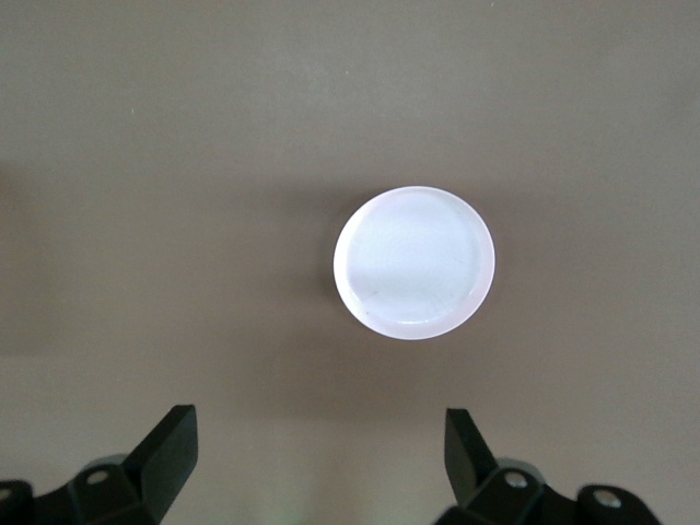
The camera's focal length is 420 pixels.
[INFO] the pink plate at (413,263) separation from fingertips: 36 cm.
